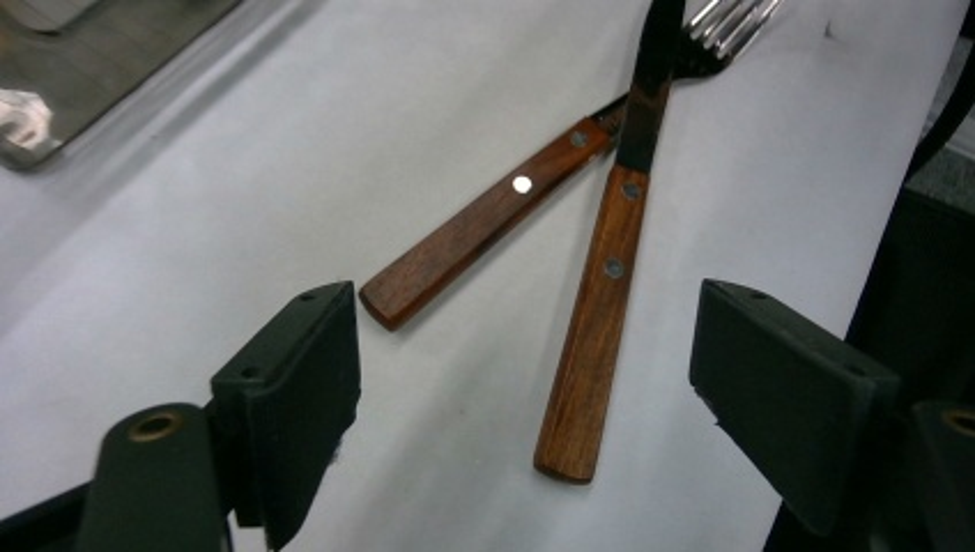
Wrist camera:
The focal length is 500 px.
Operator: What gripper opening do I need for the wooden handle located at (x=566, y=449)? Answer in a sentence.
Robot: In reality, the wooden handle located at (x=566, y=449) is 1.5 centimetres wide.
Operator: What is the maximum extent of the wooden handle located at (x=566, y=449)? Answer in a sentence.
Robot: The longest measurement of the wooden handle located at (x=566, y=449) is around 9.6 centimetres.
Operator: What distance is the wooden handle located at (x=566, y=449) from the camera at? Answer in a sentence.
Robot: The wooden handle located at (x=566, y=449) sits 13.2 centimetres from the camera.
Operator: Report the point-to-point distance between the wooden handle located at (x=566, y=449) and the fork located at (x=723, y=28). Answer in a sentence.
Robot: A string stretched from the wooden handle located at (x=566, y=449) to the fork located at (x=723, y=28) would measure 17.5 centimetres.
